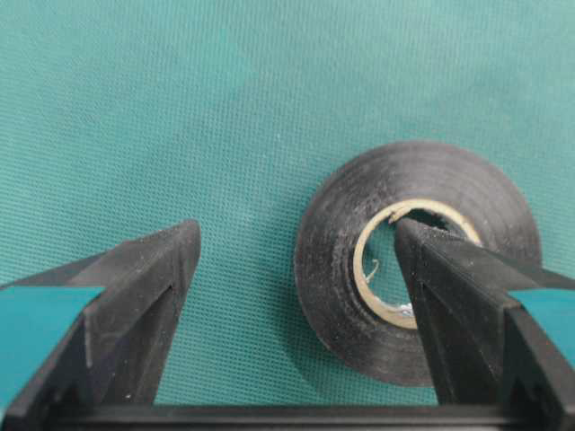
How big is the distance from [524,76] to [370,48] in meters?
0.049

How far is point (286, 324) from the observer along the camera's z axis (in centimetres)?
18.1

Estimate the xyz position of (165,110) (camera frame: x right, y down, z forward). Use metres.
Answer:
(-0.035, -0.032, 0.180)

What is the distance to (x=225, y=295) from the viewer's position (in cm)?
18.1

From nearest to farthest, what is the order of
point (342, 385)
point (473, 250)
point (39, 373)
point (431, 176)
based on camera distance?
point (39, 373)
point (473, 250)
point (431, 176)
point (342, 385)

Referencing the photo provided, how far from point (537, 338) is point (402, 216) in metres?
0.079

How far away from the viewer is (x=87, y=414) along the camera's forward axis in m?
0.091

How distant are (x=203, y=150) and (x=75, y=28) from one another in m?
0.056

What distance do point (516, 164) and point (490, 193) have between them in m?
0.026

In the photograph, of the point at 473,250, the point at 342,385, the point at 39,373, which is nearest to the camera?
the point at 39,373

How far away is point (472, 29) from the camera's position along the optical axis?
0.179 meters

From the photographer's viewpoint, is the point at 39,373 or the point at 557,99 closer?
the point at 39,373

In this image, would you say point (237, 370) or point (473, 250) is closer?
point (473, 250)

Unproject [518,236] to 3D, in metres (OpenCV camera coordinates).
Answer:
(0.068, 0.007, 0.161)

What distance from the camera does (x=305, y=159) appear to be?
18.0 cm

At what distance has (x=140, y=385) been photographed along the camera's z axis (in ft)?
0.414

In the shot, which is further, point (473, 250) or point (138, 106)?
point (138, 106)

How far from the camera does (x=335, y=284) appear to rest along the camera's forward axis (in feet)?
0.532

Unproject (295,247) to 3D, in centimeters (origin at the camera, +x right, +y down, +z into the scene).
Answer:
(0.5, 1.0, 16.3)

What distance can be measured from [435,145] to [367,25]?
0.155 feet

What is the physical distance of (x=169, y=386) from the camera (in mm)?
181

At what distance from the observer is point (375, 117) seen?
17.9 centimetres

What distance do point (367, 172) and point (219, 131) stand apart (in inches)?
1.95
